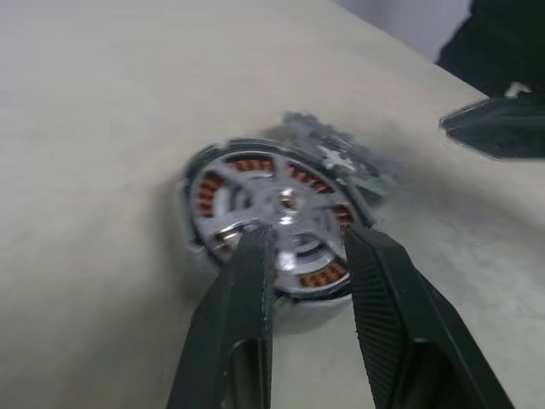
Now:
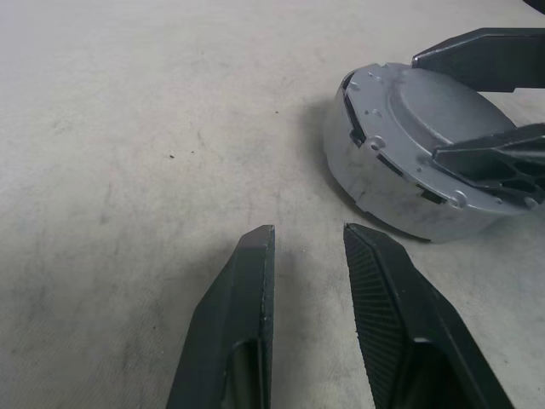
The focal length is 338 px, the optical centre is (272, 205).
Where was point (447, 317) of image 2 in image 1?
on the gripper
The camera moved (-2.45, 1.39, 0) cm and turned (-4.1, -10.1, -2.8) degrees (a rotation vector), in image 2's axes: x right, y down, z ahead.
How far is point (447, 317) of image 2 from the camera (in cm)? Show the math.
Match in image 1: it moves with the camera, so can't triangulate
Estimated depth ≈ 6.4 cm
